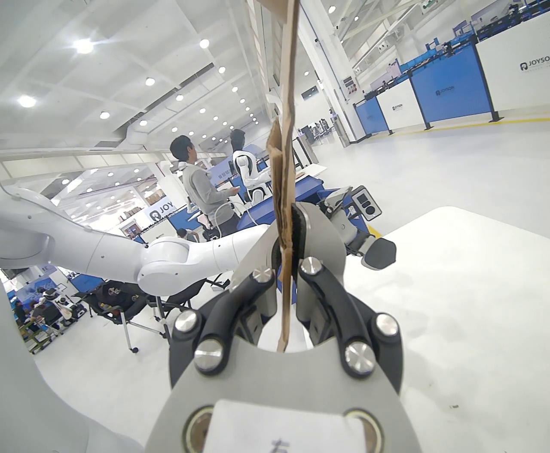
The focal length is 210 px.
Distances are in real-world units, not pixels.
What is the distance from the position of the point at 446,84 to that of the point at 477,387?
14.102 ft

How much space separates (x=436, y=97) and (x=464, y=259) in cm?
420.8

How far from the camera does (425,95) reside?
3.56 metres

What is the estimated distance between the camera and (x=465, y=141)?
271.5 cm

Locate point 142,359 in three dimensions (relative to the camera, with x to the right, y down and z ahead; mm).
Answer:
(-1633, 1662, 2224)

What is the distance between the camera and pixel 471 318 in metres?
0.37

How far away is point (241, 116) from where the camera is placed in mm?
6666

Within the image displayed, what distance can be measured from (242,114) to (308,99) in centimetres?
216.4

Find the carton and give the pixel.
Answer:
(284,172)

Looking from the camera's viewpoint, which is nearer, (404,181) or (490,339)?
(490,339)

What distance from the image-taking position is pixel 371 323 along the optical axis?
2.77 inches

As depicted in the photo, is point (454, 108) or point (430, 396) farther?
point (454, 108)

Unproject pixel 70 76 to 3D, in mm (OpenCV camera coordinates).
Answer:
(-3441, -2251, 2889)

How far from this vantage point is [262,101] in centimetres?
674.7

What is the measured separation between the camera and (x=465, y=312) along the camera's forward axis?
0.38 m

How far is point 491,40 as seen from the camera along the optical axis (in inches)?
86.21

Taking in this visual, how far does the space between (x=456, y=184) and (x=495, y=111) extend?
1.79 meters

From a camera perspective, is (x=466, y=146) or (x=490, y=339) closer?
(x=490, y=339)
